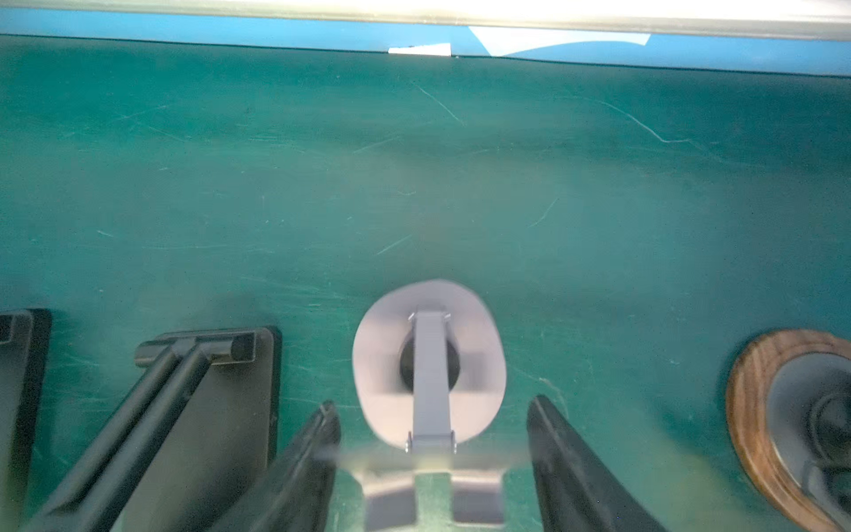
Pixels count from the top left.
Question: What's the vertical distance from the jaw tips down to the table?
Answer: Around 7.4 centimetres.

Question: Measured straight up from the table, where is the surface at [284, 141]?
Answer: Around 0.0 centimetres.

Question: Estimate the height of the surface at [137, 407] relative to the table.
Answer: Around 4.6 centimetres.

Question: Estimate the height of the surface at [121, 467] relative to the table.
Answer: Around 6.1 centimetres.

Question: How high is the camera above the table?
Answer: Around 17.8 centimetres.

